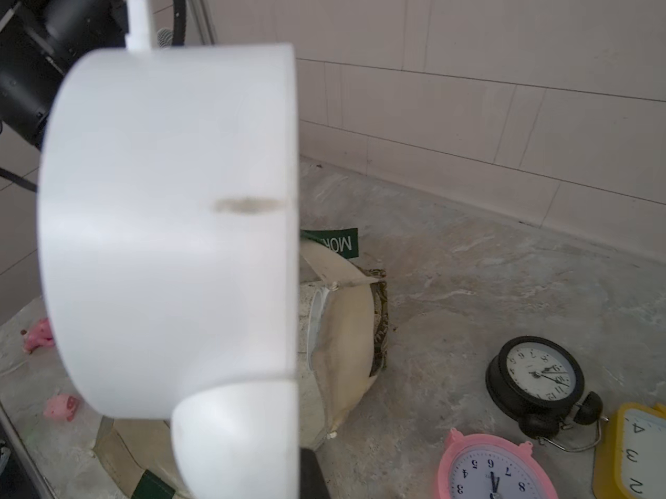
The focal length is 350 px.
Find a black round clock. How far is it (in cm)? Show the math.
Pixel: (532, 375)
Edge pixels: (506, 413), (567, 352)
Span in pixels = √((567 − 506)² + (413 − 352)²) = 86 px
True span ≈ 9.6 cm
Distance from the camera = focal length × true span ÷ span in pixels = 350 × 9.6 ÷ 86 = 39.1 cm
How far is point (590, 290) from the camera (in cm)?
49.2
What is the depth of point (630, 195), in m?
0.498
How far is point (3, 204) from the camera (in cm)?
65.7
